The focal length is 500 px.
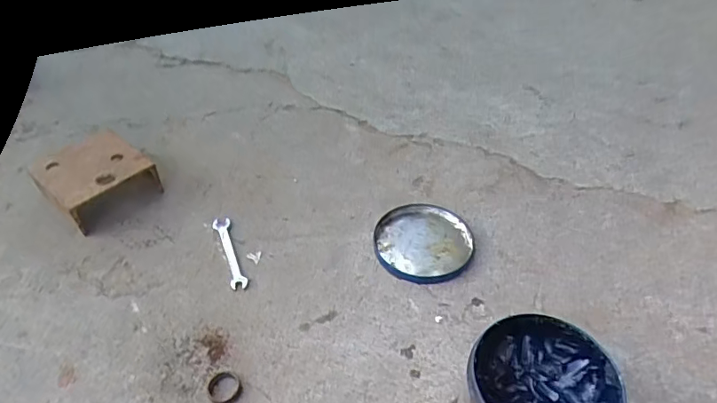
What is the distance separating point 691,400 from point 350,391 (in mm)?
328

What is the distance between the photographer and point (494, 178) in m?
0.71

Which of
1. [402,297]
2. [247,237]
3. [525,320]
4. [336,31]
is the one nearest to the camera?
[525,320]

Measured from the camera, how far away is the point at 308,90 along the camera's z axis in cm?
89.3

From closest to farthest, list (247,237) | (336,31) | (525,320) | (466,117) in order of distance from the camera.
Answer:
(525,320) < (247,237) < (466,117) < (336,31)

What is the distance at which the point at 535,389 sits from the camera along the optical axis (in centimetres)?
44.9

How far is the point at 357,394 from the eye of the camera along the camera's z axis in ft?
1.60

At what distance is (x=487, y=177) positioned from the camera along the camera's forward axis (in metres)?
0.71

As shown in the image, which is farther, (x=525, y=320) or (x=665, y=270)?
(x=665, y=270)

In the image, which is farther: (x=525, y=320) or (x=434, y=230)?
(x=434, y=230)

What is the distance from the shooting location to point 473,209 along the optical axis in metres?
0.67

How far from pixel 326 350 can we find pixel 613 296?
33.2cm

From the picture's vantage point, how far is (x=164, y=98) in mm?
859

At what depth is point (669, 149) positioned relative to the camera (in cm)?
77.1

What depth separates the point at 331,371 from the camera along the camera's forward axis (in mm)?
505

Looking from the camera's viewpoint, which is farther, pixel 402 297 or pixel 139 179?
pixel 139 179

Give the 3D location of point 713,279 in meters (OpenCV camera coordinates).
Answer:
(0.415, 0.091, 0.585)

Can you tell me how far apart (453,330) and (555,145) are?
15.18 inches

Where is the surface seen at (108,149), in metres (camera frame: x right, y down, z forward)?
(-0.343, -0.071, 0.688)

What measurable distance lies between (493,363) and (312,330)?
0.19m

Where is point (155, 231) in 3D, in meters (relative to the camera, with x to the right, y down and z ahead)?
(-0.261, 0.038, 0.645)

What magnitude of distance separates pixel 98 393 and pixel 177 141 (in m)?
0.42

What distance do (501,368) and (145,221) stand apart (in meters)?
0.48
